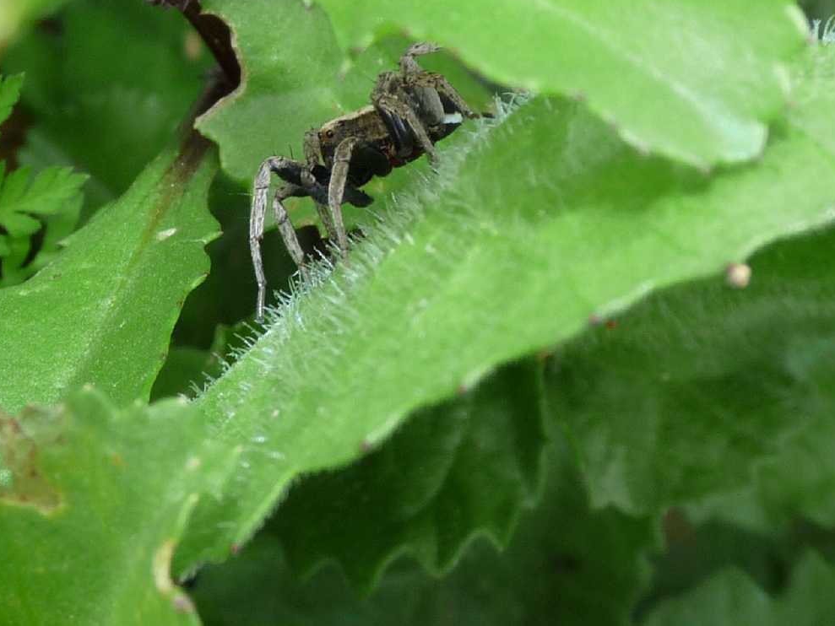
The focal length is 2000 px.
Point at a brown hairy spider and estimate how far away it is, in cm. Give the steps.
Location: (357, 153)
Endpoints: (251, 247), (443, 78)
Size in pixels = √((443 - 251)² + (247 - 78)²) = 256 px
Real size ≈ 1.7 cm
Depth = focal length · real size / size in pixels = 2000 · 1.7 / 256 = 13.3 cm
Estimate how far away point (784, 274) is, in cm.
13.3
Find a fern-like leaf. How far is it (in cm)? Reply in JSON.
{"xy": [14, 206], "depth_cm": 13.7}
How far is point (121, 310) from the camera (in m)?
0.128
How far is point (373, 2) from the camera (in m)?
0.110
